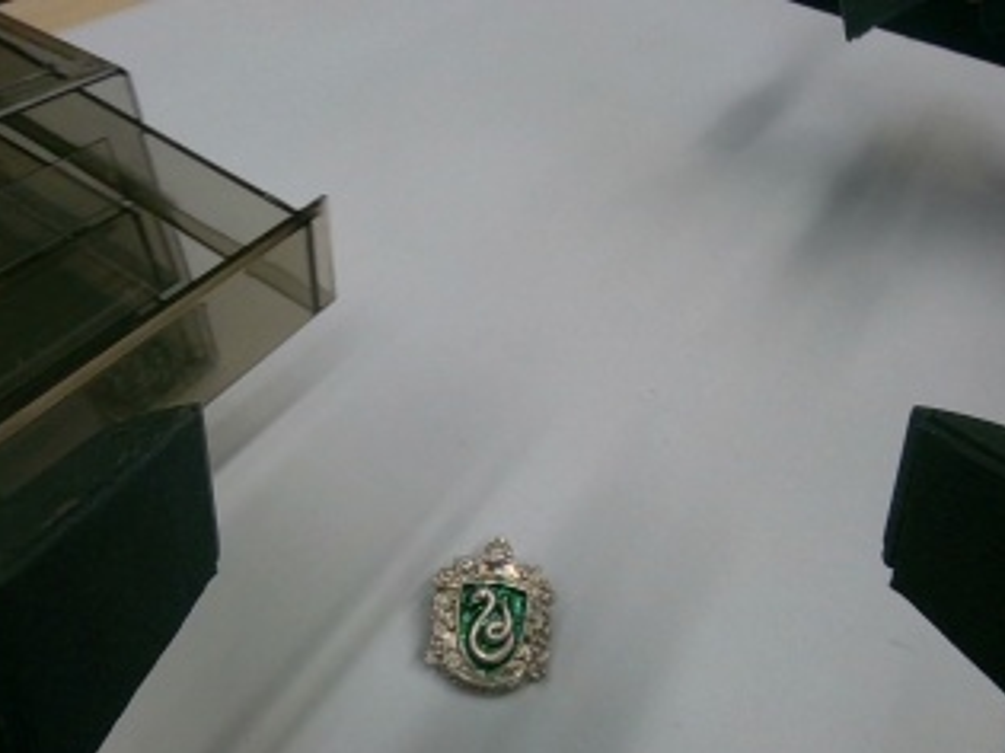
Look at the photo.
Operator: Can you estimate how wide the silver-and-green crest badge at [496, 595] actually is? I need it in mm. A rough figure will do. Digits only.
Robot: 31
